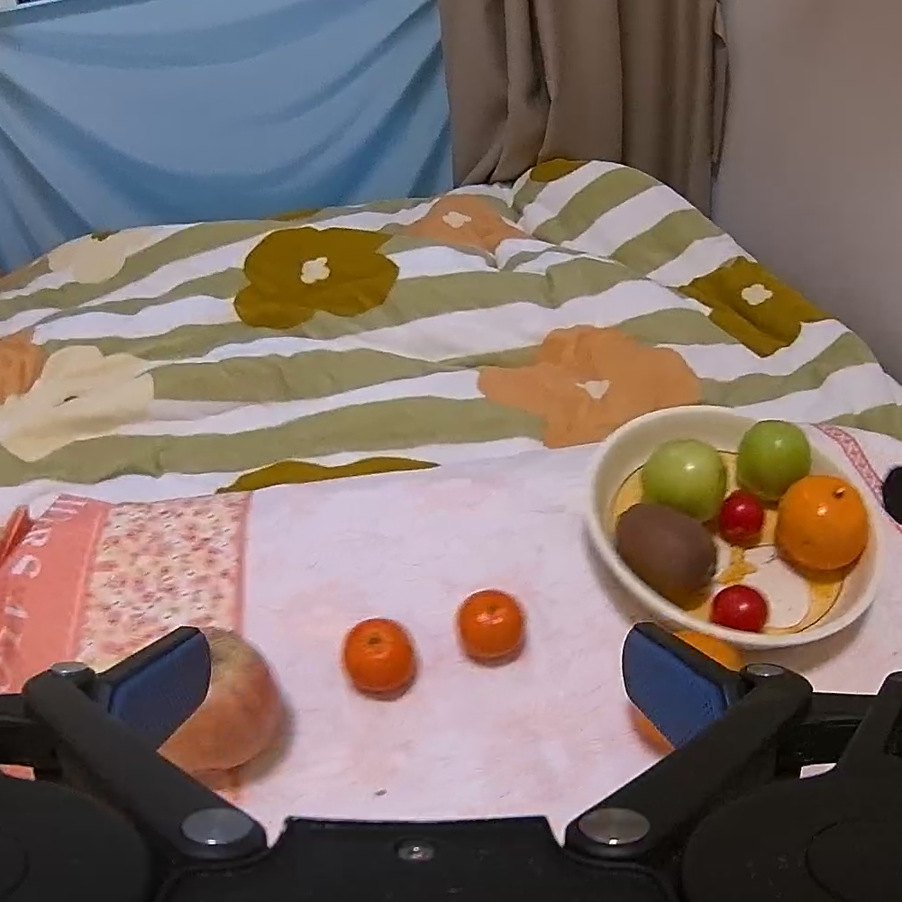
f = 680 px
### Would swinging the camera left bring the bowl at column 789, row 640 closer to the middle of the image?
no

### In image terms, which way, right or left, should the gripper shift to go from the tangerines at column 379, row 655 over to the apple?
left

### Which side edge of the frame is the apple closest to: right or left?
left

